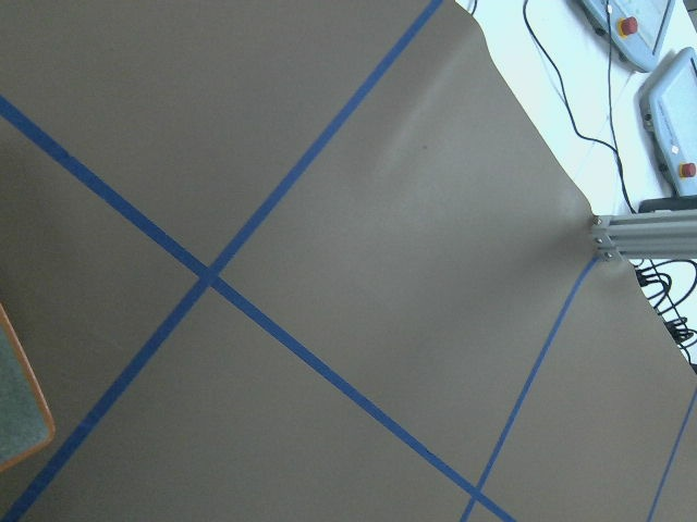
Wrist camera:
viewer distance to the surface at (25,33): 13.3 in.
viewer distance to the surface at (236,70): 16.7 in.
the surface at (113,426) distance from lens: 14.7 in.
camera-nearest of the surface at (590,76) and the surface at (402,451): The surface at (402,451).
